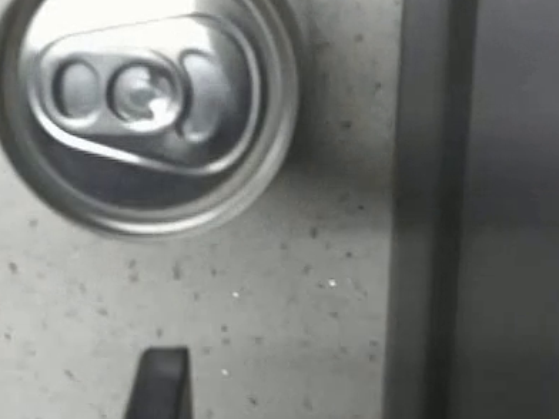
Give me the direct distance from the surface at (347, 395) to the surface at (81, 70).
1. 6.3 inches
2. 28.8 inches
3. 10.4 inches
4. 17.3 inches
1
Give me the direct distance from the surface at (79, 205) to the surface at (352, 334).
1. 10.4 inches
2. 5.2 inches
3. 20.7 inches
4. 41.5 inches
2
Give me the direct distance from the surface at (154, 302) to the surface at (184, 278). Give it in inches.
0.5 inches
